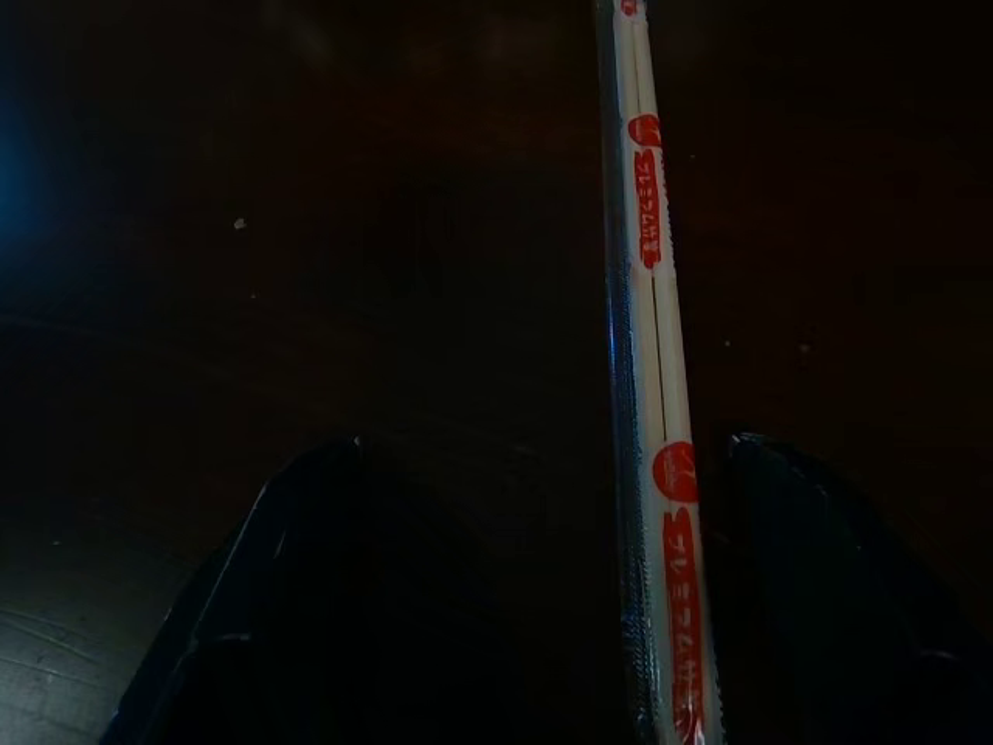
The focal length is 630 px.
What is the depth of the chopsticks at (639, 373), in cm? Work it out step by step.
Physical size ≈ 1.3 cm
Edges: (610, 377), (684, 369)
Size in the image = sqrt((684 - 610)^2 + (377 - 369)^2) = 74 px
Distance from the camera = focal length * physical size / size in the image = 630 * 1.3 / 74 = 11.1 cm
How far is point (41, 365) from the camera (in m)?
0.117
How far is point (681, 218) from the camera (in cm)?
12.5
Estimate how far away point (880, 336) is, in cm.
12.0
